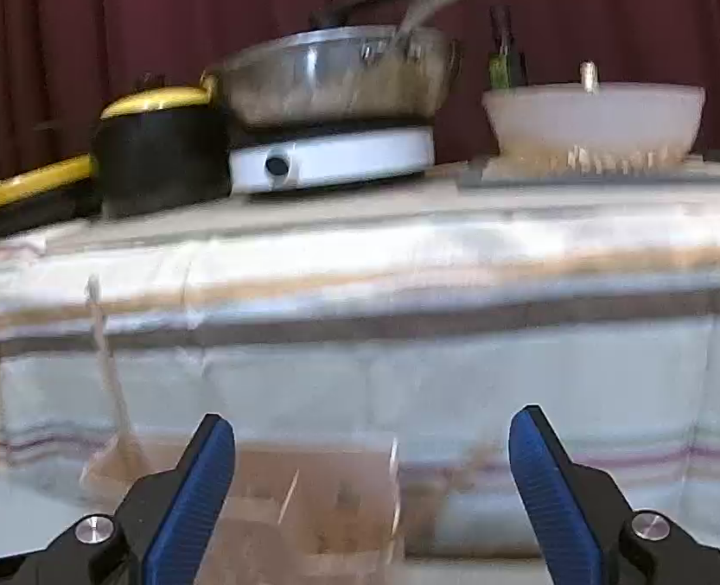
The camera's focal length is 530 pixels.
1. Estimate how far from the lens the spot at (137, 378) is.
20.5 inches
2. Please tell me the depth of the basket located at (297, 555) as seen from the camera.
9.8 inches
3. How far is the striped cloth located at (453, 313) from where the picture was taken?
15.7 inches
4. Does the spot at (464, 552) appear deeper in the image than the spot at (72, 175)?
nope
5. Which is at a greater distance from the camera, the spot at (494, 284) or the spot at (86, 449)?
the spot at (86, 449)
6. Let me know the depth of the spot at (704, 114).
28.8 inches
